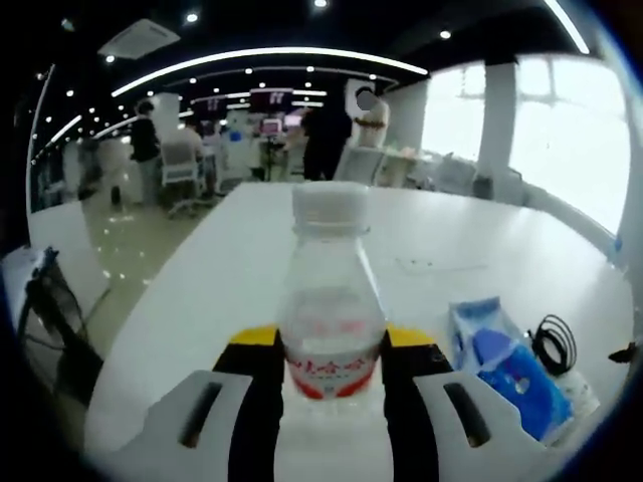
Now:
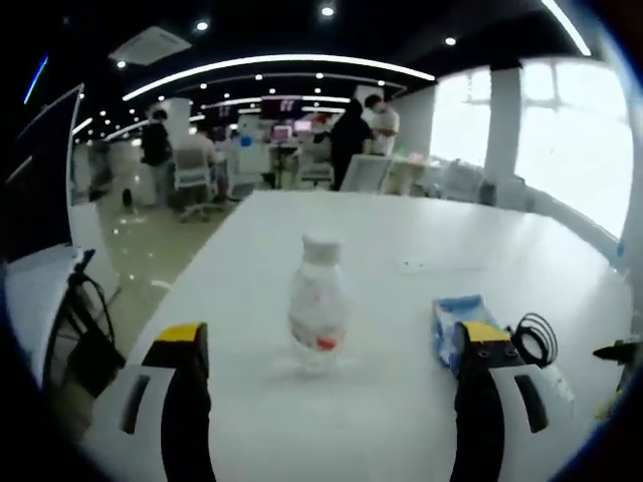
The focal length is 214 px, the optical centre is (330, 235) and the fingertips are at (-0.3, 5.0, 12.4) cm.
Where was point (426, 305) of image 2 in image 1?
[441, 311]
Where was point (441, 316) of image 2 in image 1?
[460, 324]
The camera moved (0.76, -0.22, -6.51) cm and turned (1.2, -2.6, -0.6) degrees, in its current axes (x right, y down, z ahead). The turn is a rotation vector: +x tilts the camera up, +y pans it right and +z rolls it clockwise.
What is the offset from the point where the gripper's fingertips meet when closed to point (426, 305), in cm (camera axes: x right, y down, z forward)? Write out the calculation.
Match in image 1: (441, 311)
Lens distortion: too large to triangulate
Estimated depth ~ 32.0 cm
Right of the camera ~ 16.2 cm
Down from the camera ~ 11.9 cm
Offset = (right, down, depth) - fingertips = (16.2, 11.9, 32.0) - (-0.3, 5.0, 12.4) = (16.5, 6.9, 19.6) cm
Would closing now pinch that exact spot? no
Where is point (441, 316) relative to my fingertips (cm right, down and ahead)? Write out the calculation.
Match in image 1: (460, 324)
Lens distortion: too large to triangulate
Estimated depth ~ 28.0 cm
Right of the camera ~ 17.2 cm
Down from the camera ~ 12.6 cm
Offset = (right, down, depth) - fingertips = (17.2, 12.6, 28.0) - (-0.3, 5.0, 12.4) = (17.5, 7.6, 15.6) cm
Would closing now pinch that exact spot? no
